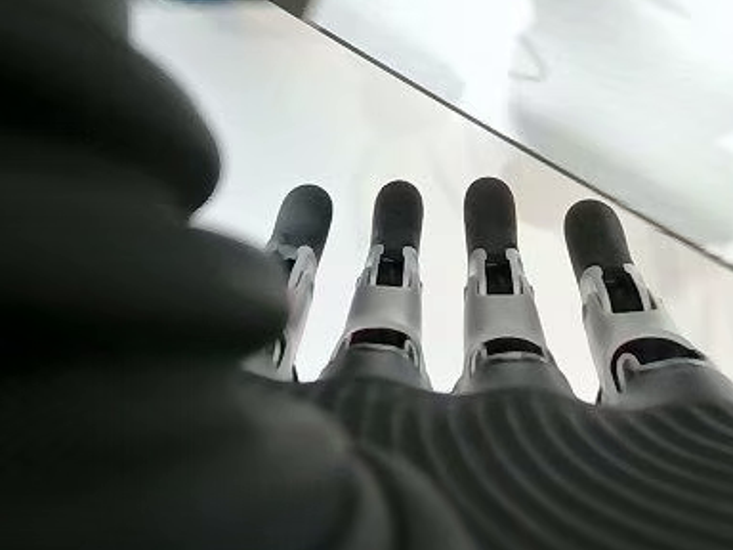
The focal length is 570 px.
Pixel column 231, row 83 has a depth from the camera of 0.333 m.
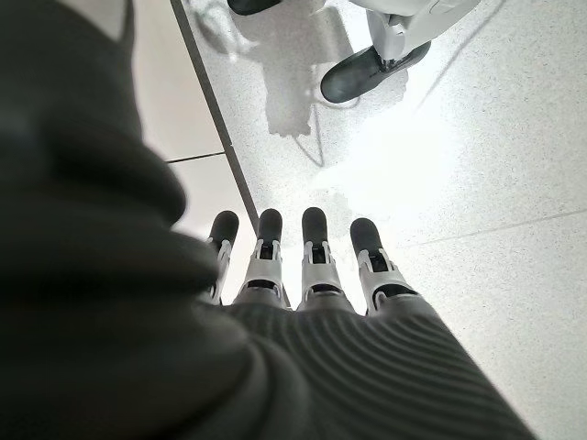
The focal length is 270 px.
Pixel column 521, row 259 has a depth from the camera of 0.478 m.
